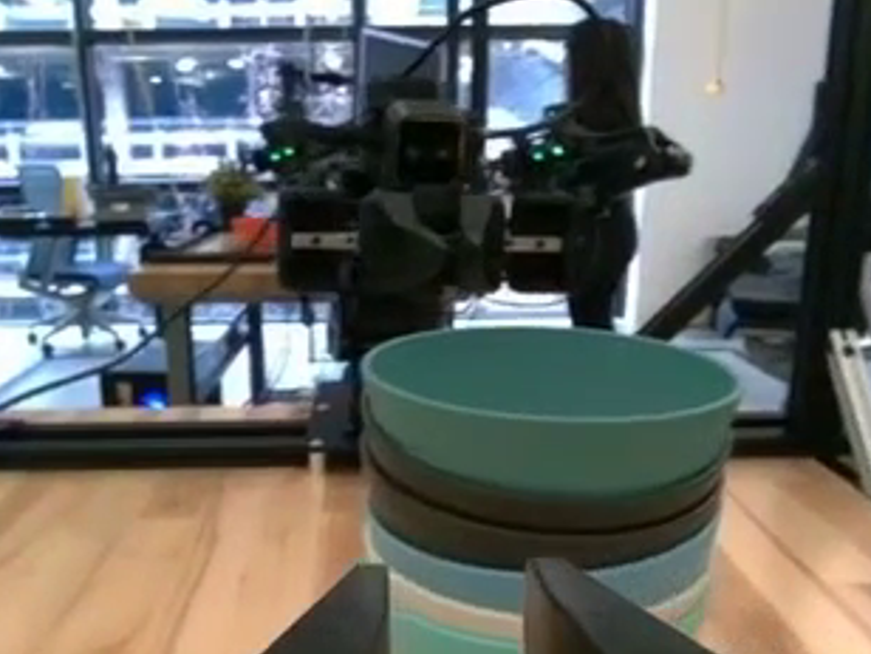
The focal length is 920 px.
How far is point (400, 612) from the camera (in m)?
0.365
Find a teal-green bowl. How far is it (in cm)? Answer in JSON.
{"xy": [620, 386], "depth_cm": 41.7}
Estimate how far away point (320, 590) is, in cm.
55.2
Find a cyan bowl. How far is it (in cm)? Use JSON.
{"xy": [657, 576], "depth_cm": 33.2}
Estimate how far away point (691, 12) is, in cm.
414.7
